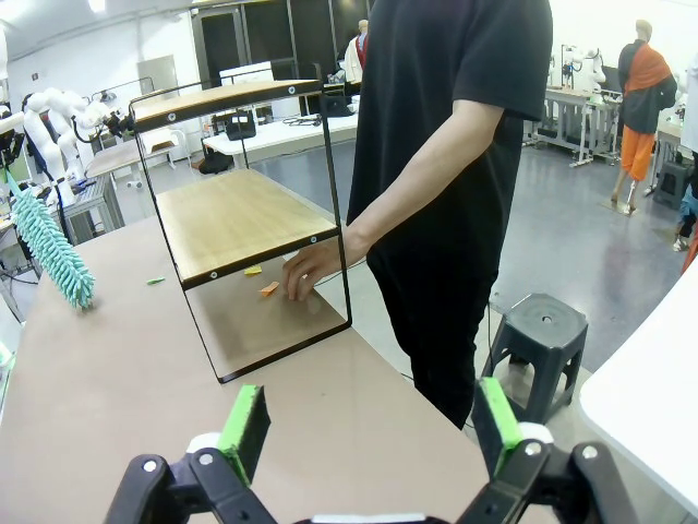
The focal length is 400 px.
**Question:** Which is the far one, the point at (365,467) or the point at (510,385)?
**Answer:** The point at (510,385).

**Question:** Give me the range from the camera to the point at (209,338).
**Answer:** 58.0 cm.

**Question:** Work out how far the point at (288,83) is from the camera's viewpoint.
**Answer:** 39.1 cm.

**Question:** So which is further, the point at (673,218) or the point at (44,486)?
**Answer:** The point at (673,218).

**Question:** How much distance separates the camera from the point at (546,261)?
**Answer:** 209.2 cm.

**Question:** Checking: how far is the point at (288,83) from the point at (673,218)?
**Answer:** 330.0 cm.

